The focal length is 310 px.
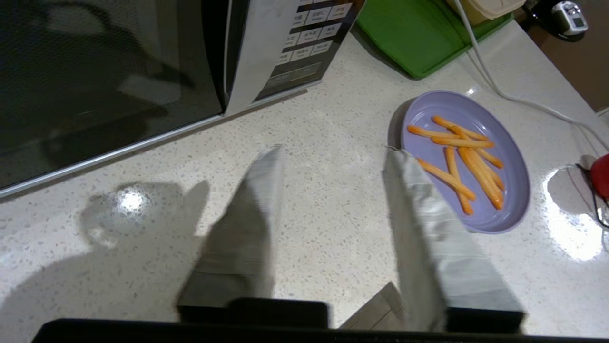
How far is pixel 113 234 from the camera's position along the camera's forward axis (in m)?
0.245

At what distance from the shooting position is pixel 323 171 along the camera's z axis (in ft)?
1.091

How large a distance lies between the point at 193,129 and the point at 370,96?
225mm

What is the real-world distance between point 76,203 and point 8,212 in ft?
0.139

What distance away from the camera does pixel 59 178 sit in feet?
0.816

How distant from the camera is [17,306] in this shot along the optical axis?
20.8 centimetres

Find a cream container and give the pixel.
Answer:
(485, 7)

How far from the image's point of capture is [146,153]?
280 millimetres

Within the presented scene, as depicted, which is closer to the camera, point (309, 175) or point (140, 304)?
point (140, 304)

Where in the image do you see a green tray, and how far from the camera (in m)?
[409, 33], 0.463 m

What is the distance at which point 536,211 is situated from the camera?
418 mm

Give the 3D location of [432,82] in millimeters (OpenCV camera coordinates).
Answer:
(186, -132, 445)

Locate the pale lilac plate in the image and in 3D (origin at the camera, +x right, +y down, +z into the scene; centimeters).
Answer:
(456, 102), at (20.7, -9.6, 41.5)

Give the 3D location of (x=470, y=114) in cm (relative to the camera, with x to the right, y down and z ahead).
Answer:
(22.8, -8.1, 42.0)

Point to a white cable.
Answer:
[498, 91]

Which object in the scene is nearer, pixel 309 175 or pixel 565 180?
pixel 309 175

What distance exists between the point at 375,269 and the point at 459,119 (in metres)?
0.249

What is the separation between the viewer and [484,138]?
0.417 meters

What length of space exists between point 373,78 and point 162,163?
285mm

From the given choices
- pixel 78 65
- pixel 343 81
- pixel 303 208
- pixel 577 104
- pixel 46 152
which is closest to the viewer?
pixel 78 65

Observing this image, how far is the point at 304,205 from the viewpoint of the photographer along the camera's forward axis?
0.310 m
